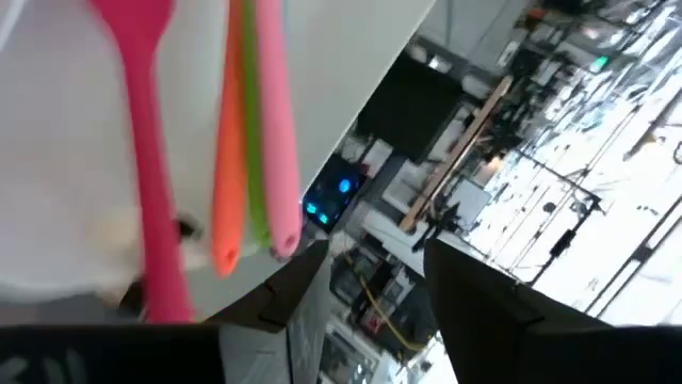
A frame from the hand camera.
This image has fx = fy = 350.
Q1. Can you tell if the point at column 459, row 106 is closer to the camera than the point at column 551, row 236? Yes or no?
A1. yes

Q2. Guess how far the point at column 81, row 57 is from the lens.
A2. The camera is 0.11 m from the point at column 81, row 57.

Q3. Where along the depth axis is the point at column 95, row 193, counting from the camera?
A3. About 0.13 m.

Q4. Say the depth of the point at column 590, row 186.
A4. Estimated at 3.27 m.

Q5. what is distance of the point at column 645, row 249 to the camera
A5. Looks like 2.92 m.

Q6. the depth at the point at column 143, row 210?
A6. 0.12 m or so.

